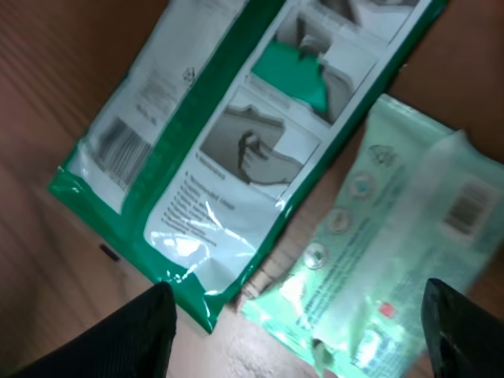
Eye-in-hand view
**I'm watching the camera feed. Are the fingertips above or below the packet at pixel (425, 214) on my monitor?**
Below

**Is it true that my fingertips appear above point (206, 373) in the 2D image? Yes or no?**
Yes

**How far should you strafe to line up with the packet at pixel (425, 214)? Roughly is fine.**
6 cm right

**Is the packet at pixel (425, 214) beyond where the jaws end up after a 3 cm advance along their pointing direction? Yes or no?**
Yes

